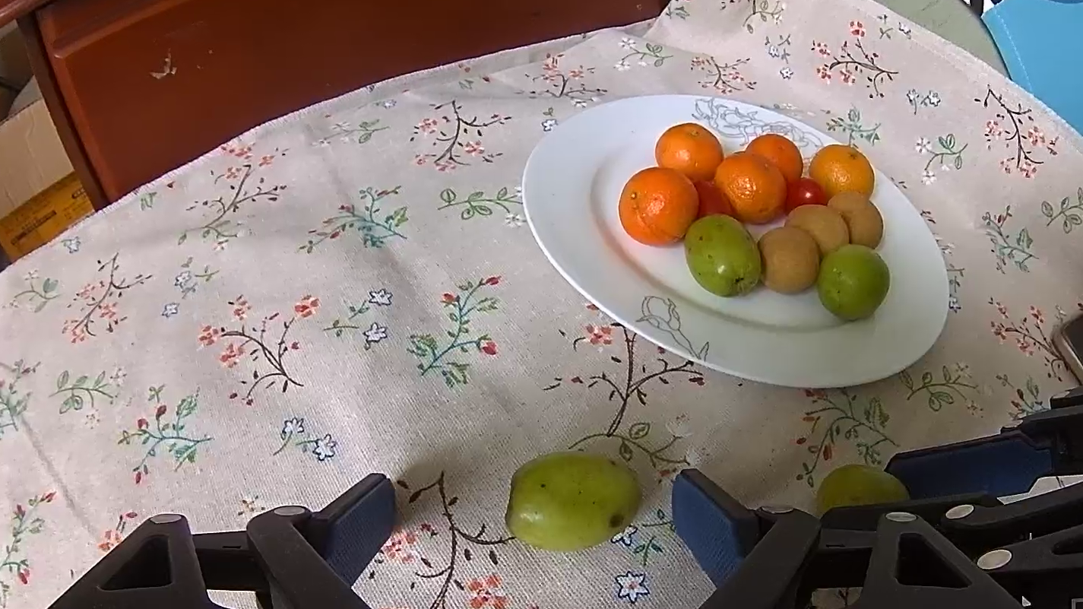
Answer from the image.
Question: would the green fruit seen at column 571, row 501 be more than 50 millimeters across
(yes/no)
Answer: No.

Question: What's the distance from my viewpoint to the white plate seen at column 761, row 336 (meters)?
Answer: 0.194 meters.

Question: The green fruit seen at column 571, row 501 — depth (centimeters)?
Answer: 14.3 centimeters.

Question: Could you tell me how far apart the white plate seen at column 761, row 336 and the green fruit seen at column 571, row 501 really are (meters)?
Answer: 0.099 meters.

